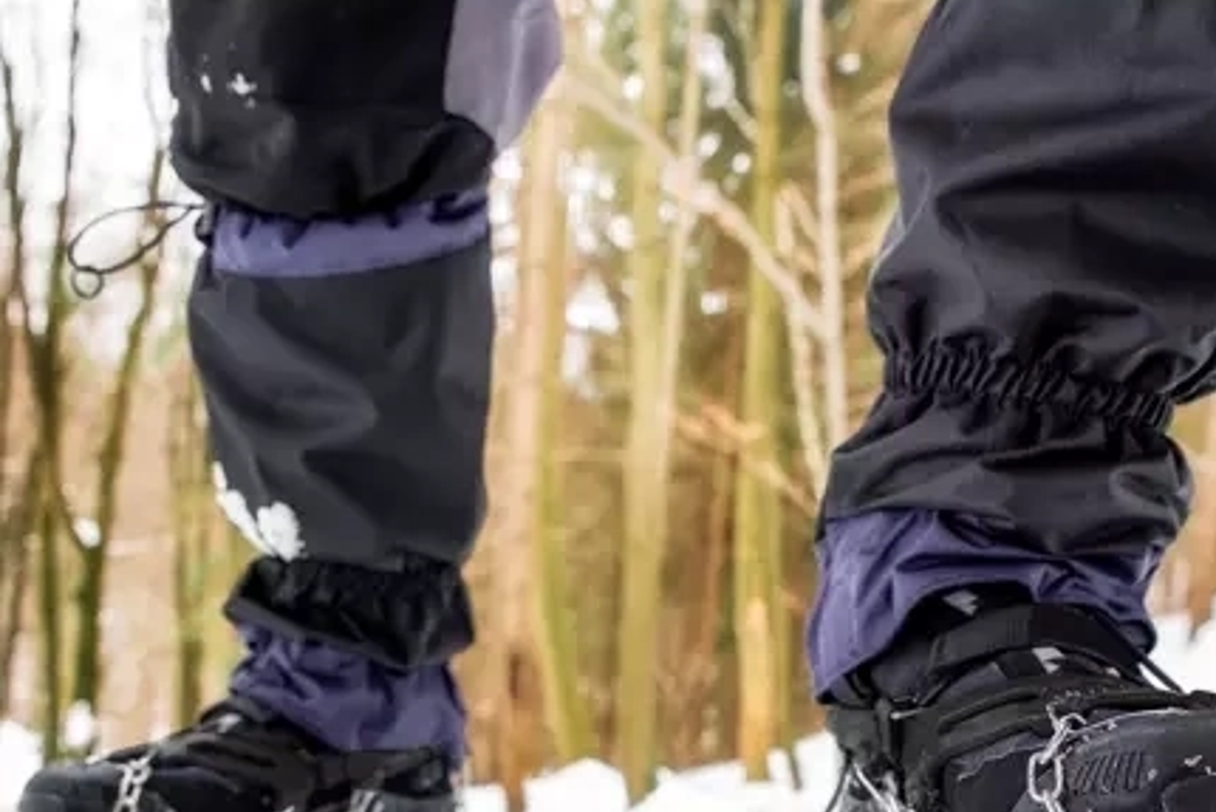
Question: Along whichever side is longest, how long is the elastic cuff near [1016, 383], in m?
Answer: 0.128 m.

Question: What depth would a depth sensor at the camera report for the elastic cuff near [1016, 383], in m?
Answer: 1.115 m.

